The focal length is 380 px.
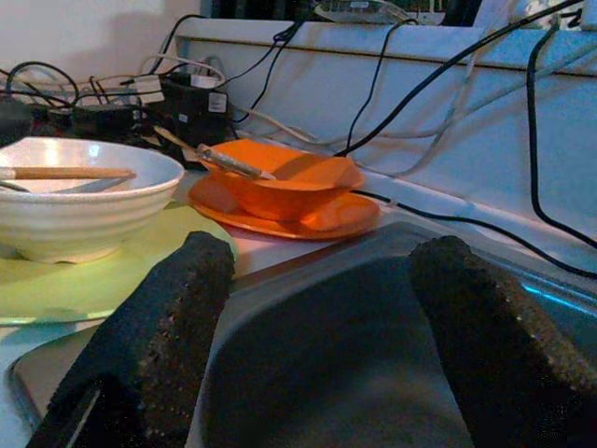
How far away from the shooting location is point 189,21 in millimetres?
767

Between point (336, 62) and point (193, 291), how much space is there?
0.541 metres

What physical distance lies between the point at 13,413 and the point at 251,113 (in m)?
0.606

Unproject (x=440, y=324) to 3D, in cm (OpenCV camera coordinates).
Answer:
(3.3, 2.4, 8.7)

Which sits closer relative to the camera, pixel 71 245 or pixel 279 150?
pixel 71 245

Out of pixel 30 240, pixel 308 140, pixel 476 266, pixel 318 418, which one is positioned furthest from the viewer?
pixel 308 140

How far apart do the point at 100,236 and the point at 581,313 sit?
40.4 cm

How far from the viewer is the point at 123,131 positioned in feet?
1.806

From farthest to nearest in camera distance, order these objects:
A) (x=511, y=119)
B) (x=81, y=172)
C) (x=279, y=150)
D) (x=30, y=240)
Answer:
(x=279, y=150)
(x=511, y=119)
(x=81, y=172)
(x=30, y=240)

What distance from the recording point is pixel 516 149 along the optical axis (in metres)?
0.419

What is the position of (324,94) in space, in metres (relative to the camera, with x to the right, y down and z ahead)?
(0.040, -0.192, 0.573)

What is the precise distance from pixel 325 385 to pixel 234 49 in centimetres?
61.7

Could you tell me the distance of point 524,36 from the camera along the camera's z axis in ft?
1.262

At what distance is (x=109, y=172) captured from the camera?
0.990ft

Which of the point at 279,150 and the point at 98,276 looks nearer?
the point at 98,276

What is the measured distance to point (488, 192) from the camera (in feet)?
1.490

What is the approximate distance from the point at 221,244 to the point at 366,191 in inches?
18.53

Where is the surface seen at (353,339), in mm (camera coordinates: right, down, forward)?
(54, 117, 367)

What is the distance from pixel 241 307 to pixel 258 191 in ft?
0.436

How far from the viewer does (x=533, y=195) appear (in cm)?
35.8

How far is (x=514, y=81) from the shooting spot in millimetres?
404

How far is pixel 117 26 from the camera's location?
0.721 m

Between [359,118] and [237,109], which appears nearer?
[359,118]
